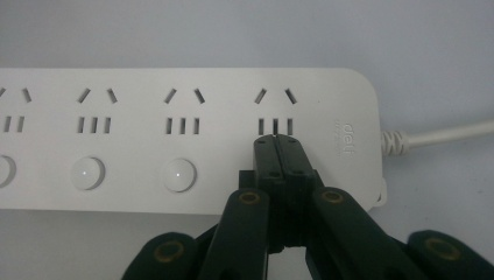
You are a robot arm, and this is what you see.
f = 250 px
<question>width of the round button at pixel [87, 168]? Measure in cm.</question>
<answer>1.5 centimeters</answer>
